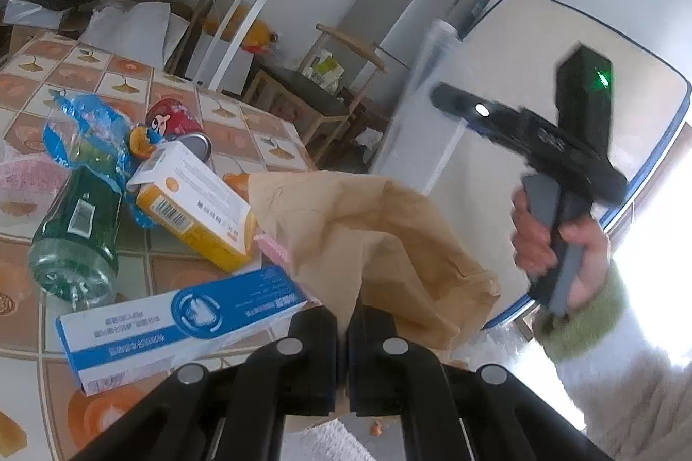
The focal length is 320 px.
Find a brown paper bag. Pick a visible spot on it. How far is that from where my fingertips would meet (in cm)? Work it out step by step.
Where the fingertips would meet: at (342, 291), depth ≈ 13.1 cm
Brown paper bag: at (373, 236), depth ≈ 12.2 cm
Ahead = object depth - fingertip depth = 12.2 - 13.1 = -0.9 cm
Right of the fingertips ≈ 1.2 cm
Down from the fingertips ≈ -2.4 cm
Distance = √(ahead² + right² + down²) = √((-0.9)² + 1.2² + (-2.4)²) = 2.8 cm
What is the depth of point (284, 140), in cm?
60.8
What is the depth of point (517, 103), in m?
1.52
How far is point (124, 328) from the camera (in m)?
0.15
